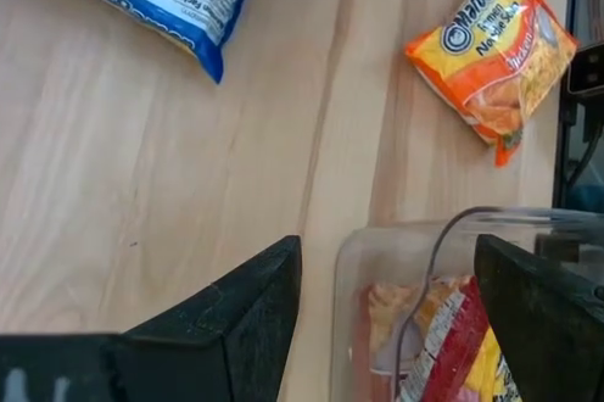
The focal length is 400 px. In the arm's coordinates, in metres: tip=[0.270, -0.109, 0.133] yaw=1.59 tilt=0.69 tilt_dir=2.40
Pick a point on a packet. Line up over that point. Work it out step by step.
Packet: at (491, 60)
Spot straight below the gripper: (258, 246)
Offset right in the image ≈ 0.149 m
Offset up in the image ≈ 0.127 m
Image right, in the arm's axes = (cos(yaw), sin(yaw)) = (cos(1.59), sin(1.59)) = (-0.019, 1.000)
Image up, in the arm's axes = (-sin(yaw), cos(yaw)) = (-1.000, -0.019)
Move = offset right × image right + offset up × image up = 0.149 × (-0.019, 1.000) + 0.127 × (-1.000, -0.019) = (-0.130, 0.147) m
New position = tip + move = (0.270, -0.109) + (-0.130, 0.147) = (0.140, 0.038) m
Distance to move = √((-0.130)² + 0.147²) = 0.196 m
Lined up already (within 0.02 m)? 0.196 ≥ 0.02, so no
